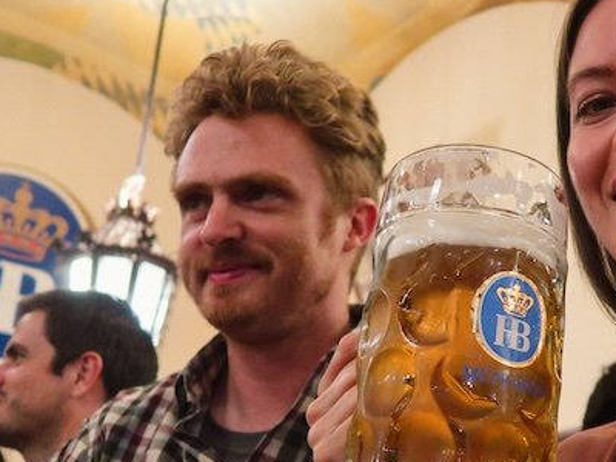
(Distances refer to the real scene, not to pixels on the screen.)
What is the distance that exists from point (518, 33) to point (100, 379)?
12.0 ft

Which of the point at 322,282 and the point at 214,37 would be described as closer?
the point at 322,282

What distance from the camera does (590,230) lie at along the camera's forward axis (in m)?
1.14

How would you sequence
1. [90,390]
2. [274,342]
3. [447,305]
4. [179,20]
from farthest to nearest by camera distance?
1. [179,20]
2. [90,390]
3. [274,342]
4. [447,305]

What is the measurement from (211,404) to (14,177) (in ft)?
20.6

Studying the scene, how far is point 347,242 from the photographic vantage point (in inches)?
66.4

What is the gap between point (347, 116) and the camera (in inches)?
66.3

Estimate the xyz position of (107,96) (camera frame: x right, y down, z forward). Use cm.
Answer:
(-148, -100, 807)

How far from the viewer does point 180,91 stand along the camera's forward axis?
5.67 feet

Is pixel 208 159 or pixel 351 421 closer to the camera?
pixel 351 421

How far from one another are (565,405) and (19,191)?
4.36 meters

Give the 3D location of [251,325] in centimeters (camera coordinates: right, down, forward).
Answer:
(-8, 14, 150)

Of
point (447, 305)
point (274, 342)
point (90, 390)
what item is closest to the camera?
point (447, 305)

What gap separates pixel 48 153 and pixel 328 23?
7.46 feet

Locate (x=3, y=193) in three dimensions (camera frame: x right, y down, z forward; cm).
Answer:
(-207, -24, 748)

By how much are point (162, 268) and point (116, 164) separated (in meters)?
3.88

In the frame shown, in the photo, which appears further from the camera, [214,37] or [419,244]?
[214,37]

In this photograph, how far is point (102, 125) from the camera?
803 centimetres

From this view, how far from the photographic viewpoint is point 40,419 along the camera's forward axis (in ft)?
10.5

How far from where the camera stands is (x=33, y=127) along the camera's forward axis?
7.80 m

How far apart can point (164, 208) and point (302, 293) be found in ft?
22.6

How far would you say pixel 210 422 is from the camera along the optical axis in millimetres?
1542

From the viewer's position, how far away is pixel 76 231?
7.58 meters
